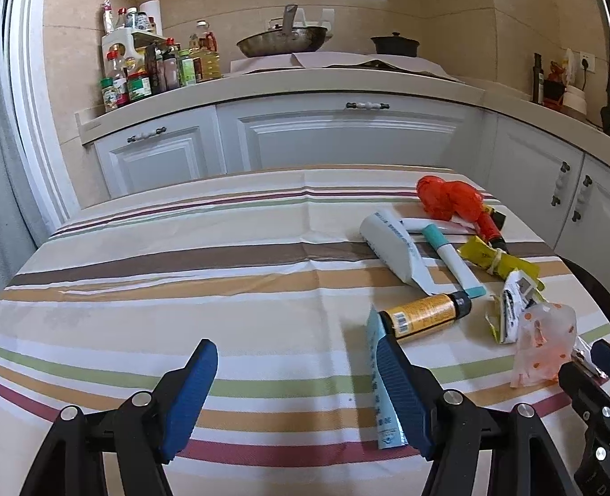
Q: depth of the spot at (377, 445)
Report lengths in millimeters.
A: ~109 millimeters
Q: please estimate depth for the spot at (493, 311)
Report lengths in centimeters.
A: ~17.5 centimeters
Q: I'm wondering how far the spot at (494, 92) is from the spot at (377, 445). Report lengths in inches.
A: ~36.0 inches
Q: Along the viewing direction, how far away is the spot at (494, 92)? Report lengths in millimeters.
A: ~580 millimeters
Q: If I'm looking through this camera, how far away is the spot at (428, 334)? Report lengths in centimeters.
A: ~16.5 centimeters
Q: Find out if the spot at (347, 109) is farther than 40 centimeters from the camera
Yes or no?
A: yes
